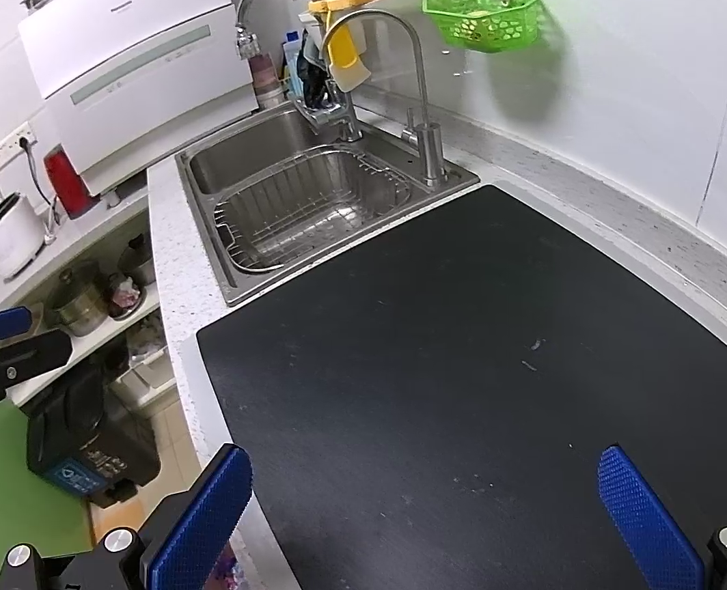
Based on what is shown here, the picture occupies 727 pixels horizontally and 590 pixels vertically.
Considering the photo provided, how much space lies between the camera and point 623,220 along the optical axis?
43.5cm

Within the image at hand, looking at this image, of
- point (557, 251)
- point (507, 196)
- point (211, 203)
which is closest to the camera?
point (557, 251)

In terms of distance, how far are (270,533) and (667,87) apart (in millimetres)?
557

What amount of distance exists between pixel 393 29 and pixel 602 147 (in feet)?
1.582

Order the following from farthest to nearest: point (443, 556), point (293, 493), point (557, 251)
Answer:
point (557, 251)
point (293, 493)
point (443, 556)

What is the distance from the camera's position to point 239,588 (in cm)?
88.2

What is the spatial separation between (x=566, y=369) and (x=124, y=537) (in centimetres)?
36.1

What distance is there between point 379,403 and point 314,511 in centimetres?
11.1

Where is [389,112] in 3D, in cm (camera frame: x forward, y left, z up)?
(84.0, -4.5, 39.3)

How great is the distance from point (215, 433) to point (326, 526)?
15.2 centimetres

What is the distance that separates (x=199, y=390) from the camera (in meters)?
0.422

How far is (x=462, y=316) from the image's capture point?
1.353 feet

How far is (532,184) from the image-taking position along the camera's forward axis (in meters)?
0.561

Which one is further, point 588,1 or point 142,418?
point 142,418

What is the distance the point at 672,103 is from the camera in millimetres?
306

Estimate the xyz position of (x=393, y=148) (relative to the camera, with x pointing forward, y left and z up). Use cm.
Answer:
(74.0, -5.0, 27.1)

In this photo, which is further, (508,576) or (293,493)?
(293,493)

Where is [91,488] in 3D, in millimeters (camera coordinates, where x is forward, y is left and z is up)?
(1158, 1012, -647)

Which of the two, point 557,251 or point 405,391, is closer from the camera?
point 405,391

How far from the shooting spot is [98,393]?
1156 mm

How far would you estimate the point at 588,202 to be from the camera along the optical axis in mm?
476

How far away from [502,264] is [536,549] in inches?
12.13

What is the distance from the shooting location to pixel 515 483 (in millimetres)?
280
